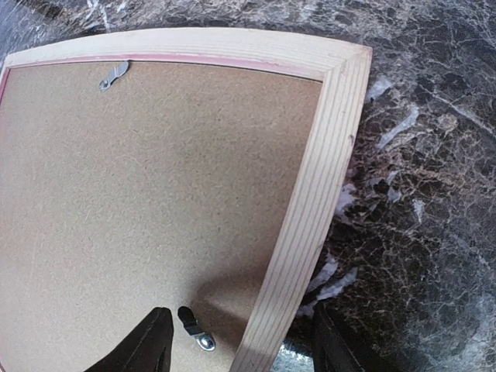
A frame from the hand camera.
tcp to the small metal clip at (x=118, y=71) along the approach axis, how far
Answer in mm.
80 mm

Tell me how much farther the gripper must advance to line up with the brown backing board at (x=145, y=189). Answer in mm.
44 mm

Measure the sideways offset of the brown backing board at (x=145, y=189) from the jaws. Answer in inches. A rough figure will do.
2 in left

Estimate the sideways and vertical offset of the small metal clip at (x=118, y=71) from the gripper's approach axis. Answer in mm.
69 mm left and 90 mm up

